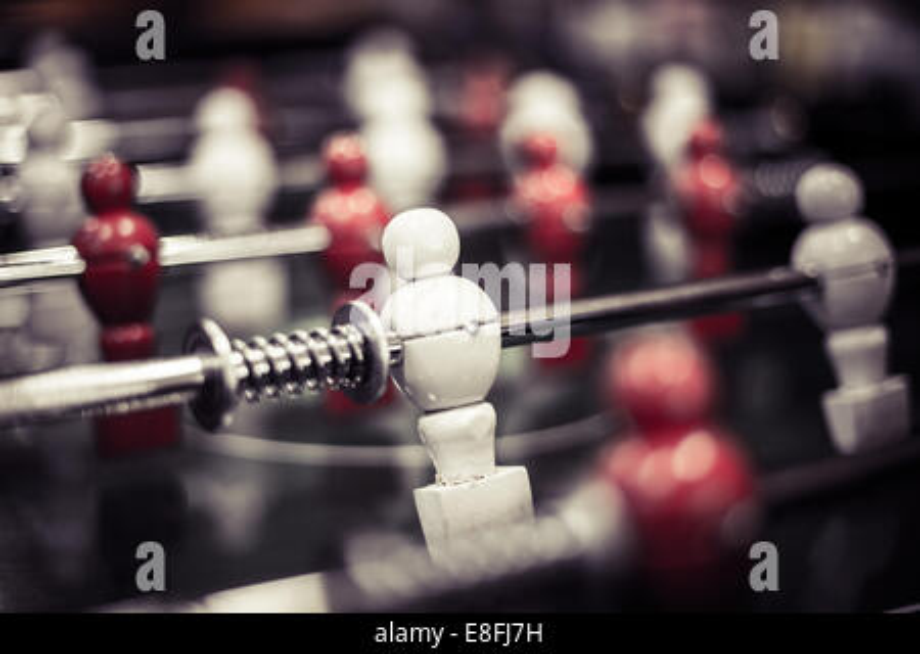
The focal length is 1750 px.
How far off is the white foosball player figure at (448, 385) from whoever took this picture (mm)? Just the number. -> 570
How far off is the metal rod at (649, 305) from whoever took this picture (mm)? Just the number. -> 602
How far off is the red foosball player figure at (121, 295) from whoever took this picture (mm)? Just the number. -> 669
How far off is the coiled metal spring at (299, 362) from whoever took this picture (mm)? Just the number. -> 556
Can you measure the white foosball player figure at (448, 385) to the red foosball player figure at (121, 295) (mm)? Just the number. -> 163
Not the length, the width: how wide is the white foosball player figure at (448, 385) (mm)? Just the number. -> 29
